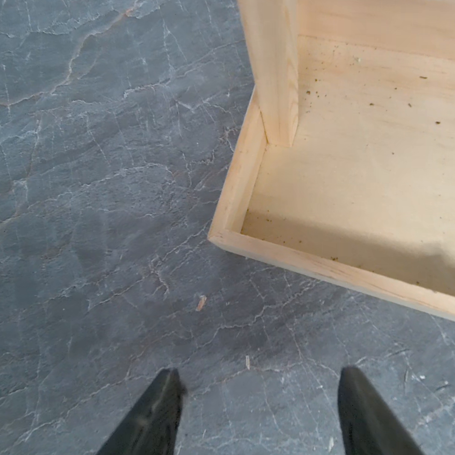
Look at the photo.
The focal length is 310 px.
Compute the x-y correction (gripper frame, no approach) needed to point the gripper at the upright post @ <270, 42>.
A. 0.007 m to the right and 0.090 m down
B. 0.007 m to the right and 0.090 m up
B
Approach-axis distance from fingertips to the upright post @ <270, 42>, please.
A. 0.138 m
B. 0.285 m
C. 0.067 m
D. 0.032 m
C
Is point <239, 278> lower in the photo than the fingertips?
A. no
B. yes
A
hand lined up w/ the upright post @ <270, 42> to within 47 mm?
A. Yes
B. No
B
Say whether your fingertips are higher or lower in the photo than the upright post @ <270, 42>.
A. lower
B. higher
A
